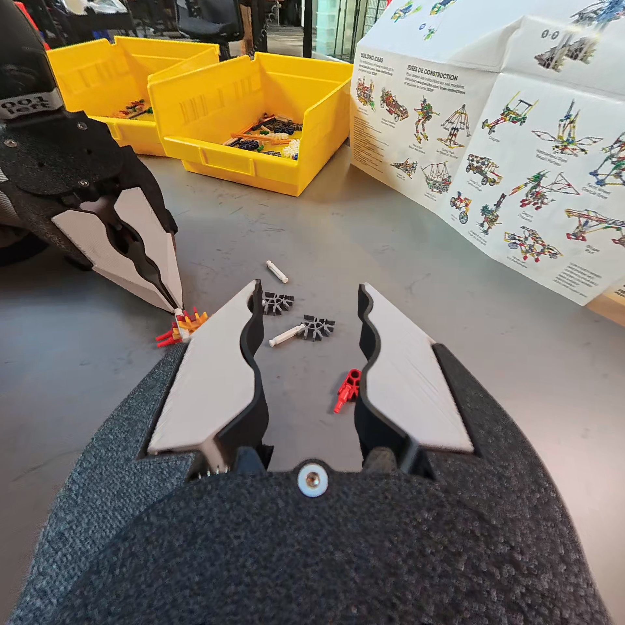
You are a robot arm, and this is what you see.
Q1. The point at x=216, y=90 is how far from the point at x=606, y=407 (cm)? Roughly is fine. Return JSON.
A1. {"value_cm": 61}

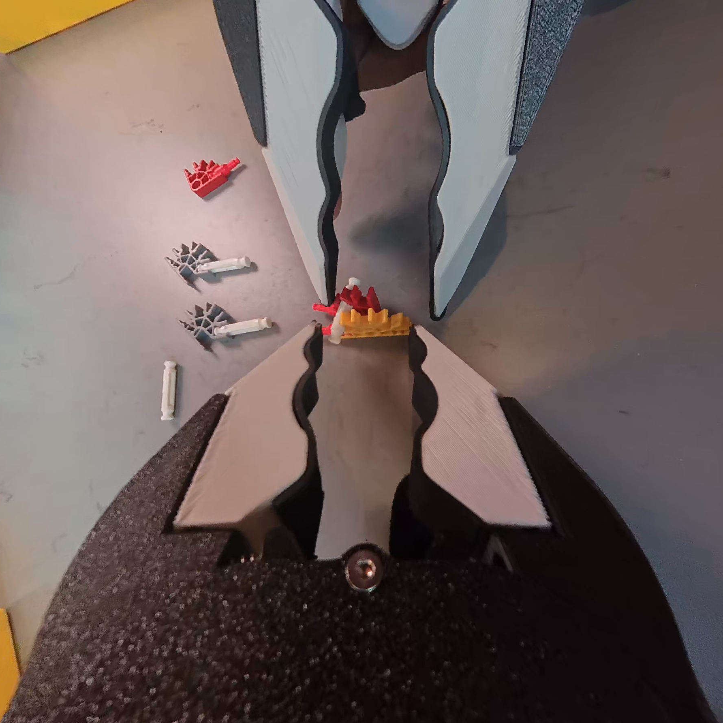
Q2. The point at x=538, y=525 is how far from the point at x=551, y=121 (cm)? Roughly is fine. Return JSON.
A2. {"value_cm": 19}

